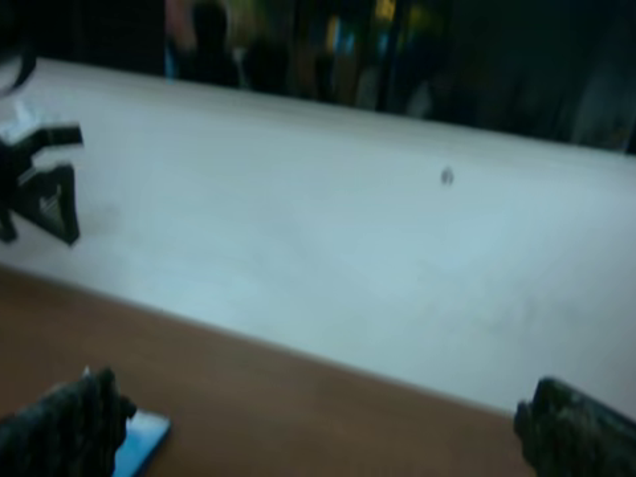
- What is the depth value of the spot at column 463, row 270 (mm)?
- It's roughly 605 mm from the lens.
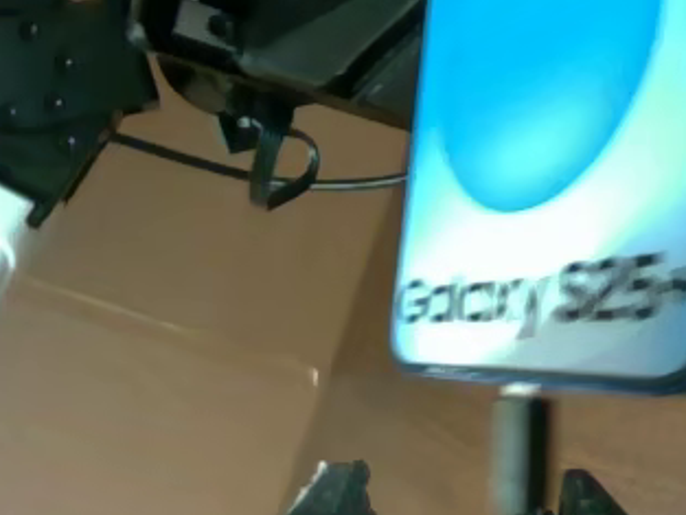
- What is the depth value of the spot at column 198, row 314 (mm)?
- It's roughly 938 mm from the lens.
